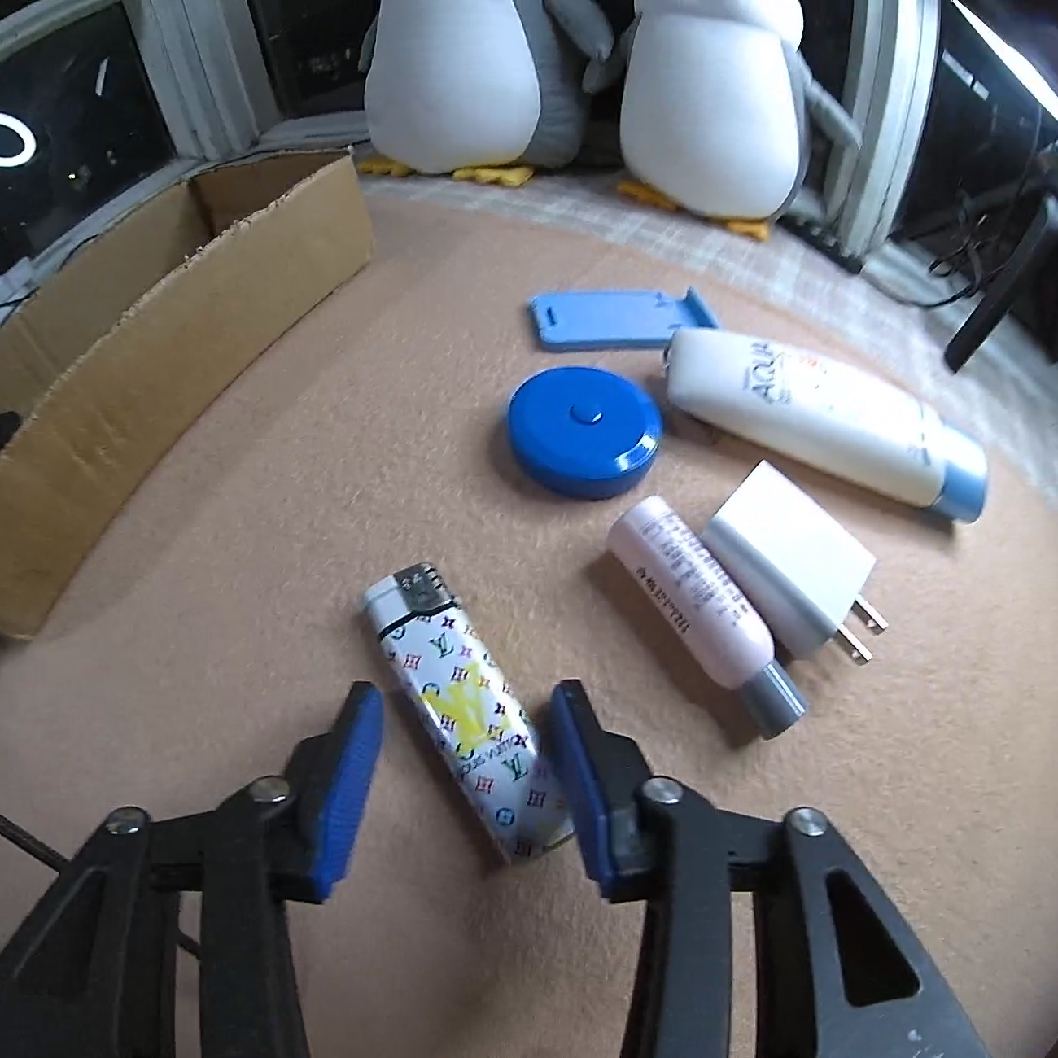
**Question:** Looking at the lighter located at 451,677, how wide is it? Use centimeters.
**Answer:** 2.2 centimeters

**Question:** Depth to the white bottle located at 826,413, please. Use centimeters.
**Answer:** 13.0 centimeters

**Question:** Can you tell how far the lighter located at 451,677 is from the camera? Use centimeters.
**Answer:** 11.6 centimeters

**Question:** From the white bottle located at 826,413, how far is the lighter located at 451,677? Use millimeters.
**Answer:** 146 millimeters

